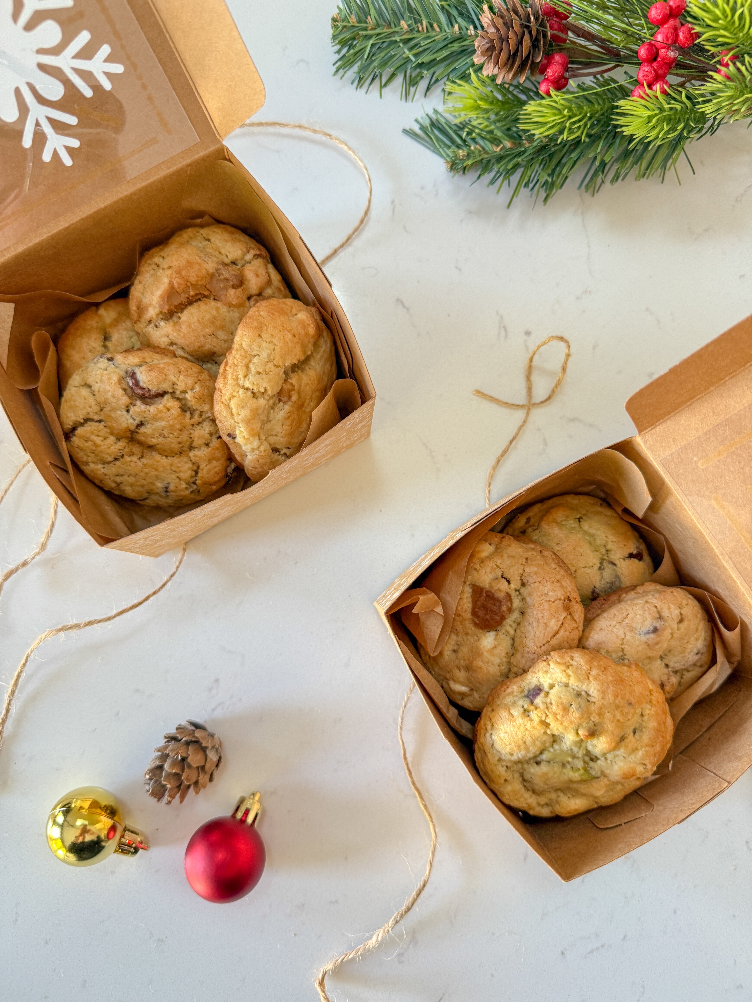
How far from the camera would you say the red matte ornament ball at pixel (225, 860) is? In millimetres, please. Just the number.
369
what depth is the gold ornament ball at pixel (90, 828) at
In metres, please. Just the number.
0.37
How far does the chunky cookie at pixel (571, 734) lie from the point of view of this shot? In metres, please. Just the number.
0.34
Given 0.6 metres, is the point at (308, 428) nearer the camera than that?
yes
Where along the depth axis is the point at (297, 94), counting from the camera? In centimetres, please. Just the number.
44
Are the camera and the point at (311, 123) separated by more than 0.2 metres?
yes
